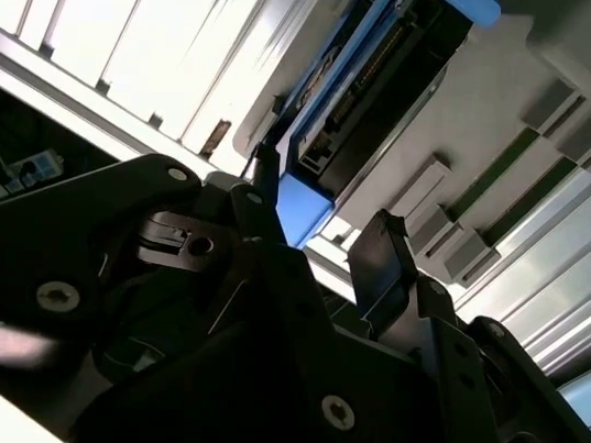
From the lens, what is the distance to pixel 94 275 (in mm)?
69

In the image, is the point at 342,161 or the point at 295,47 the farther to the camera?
the point at 295,47

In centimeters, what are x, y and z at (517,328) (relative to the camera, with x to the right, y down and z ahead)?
(19.2, 9.2, 37.5)

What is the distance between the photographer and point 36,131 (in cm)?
113.9

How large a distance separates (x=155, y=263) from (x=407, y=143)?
0.752ft

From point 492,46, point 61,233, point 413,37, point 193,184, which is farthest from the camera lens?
point 492,46

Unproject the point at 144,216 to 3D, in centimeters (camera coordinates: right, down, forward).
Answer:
(-3.2, -0.1, 9.2)

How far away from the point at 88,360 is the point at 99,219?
26 millimetres

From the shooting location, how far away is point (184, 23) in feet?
0.884

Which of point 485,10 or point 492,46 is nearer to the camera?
point 485,10

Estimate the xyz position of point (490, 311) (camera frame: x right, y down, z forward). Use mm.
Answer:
(164, 76, 367)

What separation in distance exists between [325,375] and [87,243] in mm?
46

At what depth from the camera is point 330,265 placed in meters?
0.351

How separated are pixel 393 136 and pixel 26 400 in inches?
4.81

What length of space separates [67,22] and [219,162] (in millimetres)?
127

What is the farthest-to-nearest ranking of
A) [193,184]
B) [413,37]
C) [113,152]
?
1. [113,152]
2. [413,37]
3. [193,184]

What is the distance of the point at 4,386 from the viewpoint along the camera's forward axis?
0.194 feet

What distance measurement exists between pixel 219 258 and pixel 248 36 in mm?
209

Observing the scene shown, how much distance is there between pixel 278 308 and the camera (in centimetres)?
7.7

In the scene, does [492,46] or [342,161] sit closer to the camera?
[342,161]

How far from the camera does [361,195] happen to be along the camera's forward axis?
0.310 metres

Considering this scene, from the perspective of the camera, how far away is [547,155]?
0.966 ft

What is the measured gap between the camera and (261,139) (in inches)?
11.21
